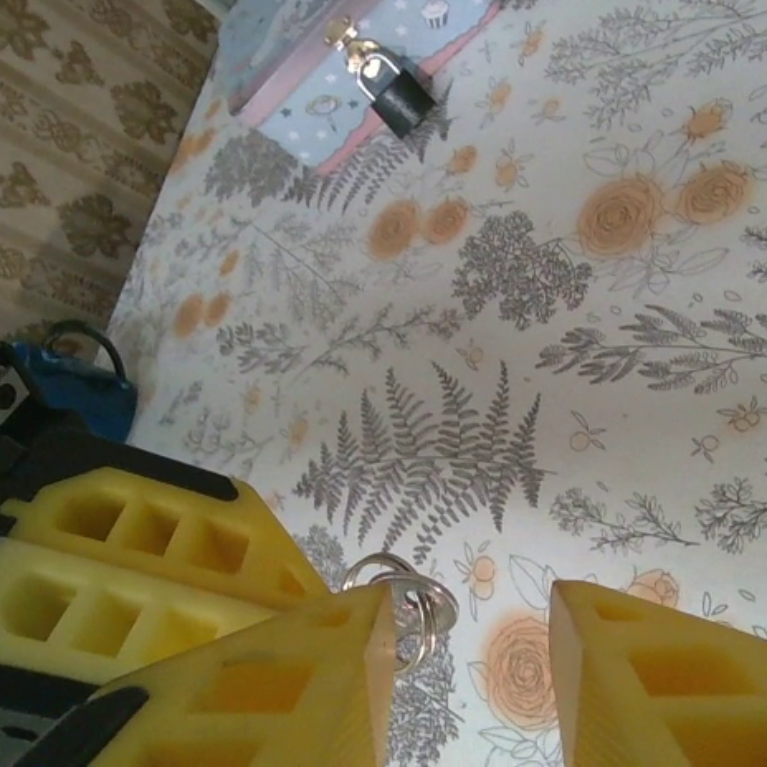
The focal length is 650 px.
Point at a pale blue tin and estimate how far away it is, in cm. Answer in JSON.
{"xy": [303, 48], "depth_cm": 37.9}
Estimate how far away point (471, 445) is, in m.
0.296
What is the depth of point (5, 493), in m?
0.116
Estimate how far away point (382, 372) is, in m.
0.349
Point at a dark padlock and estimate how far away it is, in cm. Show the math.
Pixel: (397, 95)
Edges: (372, 108), (410, 74)
Apparent span = sqrt((410 - 372)**2 + (108 - 74)**2) = 51 px
Actual span ~ 3.1 cm
Distance from the camera = focal length * actual span / apparent span = 650 * 3.1 / 51 = 39.5 cm
